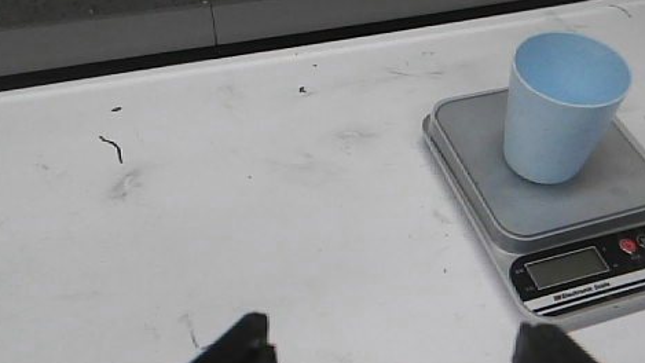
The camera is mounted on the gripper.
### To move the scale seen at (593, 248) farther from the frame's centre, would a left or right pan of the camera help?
Left.

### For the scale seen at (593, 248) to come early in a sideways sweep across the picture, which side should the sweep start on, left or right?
Right.

